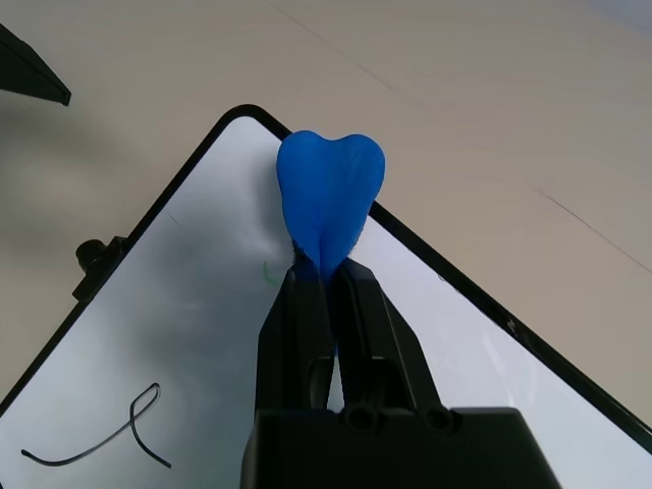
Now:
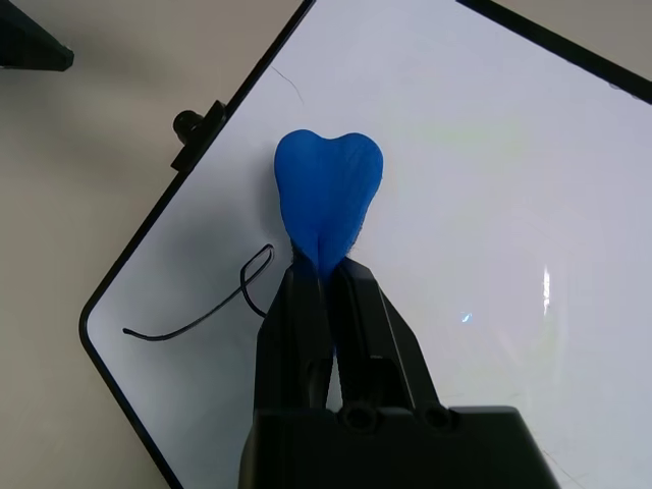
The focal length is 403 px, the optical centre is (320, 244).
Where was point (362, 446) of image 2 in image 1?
on the gripper
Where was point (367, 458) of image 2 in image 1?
on the gripper
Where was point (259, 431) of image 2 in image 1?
on the gripper
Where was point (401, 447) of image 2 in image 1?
on the gripper
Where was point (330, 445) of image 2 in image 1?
on the gripper
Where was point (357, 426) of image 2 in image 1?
on the gripper
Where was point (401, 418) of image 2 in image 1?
on the gripper
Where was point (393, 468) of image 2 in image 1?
on the gripper
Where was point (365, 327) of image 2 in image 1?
on the gripper
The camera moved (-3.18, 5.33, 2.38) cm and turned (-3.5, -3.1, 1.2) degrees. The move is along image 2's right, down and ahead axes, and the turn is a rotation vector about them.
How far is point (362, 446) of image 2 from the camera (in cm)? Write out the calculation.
Same point in image 1: it moves with the camera, so can't triangulate
Estimated depth ≈ 6.2 cm
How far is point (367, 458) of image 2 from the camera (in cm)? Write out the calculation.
Same point in image 1: it moves with the camera, so can't triangulate
Estimated depth ≈ 6.0 cm
